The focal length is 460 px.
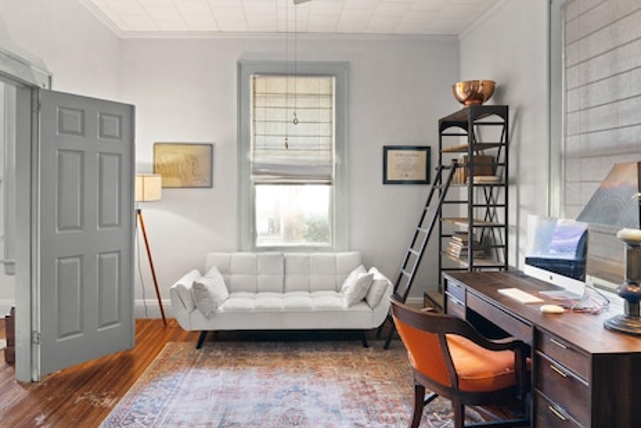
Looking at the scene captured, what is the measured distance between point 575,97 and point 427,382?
2030 mm

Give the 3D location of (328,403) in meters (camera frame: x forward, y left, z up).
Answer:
(3.01, -0.05, -1.21)

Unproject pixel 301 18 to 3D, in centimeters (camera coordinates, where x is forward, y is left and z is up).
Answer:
(432, 19, 185)

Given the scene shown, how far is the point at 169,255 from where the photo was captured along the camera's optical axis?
4.81 m

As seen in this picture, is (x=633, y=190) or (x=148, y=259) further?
(x=148, y=259)

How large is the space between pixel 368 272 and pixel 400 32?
8.12 feet

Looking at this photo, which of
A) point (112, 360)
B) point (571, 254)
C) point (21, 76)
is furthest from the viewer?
point (112, 360)

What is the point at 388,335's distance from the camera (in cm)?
427

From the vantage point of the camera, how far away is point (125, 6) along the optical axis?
398 cm

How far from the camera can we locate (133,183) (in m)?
3.79

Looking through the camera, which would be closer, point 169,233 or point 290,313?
point 290,313

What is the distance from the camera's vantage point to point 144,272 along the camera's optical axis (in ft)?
15.8

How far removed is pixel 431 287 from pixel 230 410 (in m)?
2.82

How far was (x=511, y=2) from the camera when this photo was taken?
3820 mm

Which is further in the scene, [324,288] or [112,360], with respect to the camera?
[324,288]

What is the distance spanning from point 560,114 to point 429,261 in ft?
7.30

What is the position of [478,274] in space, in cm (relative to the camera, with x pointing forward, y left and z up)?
(328, -109, -42)

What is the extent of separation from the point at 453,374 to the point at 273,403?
1247 mm

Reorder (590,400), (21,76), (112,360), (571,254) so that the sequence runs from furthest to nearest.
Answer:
(112,360) → (21,76) → (571,254) → (590,400)

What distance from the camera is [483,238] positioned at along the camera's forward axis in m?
4.24

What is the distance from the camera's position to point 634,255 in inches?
81.2

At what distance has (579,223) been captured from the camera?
247cm

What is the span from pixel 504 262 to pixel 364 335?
134cm
